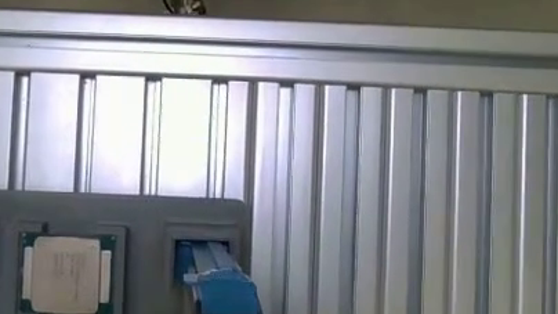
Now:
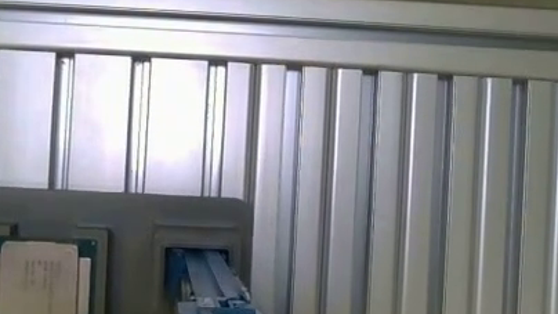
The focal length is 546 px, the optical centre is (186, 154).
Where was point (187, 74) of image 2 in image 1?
[193, 91]
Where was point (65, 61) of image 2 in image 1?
[88, 82]
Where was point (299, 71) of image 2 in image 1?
[290, 87]
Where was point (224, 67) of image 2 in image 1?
[225, 85]
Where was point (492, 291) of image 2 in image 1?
[466, 279]
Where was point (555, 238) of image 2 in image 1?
[522, 232]
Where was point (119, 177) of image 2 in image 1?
[135, 181]
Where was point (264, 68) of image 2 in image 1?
[260, 85]
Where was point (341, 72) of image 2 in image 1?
[328, 88]
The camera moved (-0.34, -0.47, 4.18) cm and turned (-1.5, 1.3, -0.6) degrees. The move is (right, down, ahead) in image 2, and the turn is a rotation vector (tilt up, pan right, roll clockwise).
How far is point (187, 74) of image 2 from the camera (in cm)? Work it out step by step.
Same point in image 1: (193, 91)
Lens distortion: small
With the camera's turn undone = (193, 91) rotated by (1.5, -1.3, 0.6) degrees = (181, 76)
Parallax in x = 181 - 187 = -6 px, too small to triangulate
Depth ≈ 28.2 cm
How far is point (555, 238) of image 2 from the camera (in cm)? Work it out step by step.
Same point in image 1: (522, 232)
Lens distortion: small
With the camera's turn undone = (522, 232) rotated by (1.5, -1.3, 0.6) degrees = (503, 220)
Parallax in x = 503 - 555 = -52 px
Pixels from centre = 503 - 186 = 317 px
Depth = (focal length × move right - pixels from centre × move ahead) / parallax = (546 × (-0.34) - 317 × 4.18) / (-52) = (-185.64 - 1325.06) / (-52) = -1510.7 / (-52) = 29.1 cm
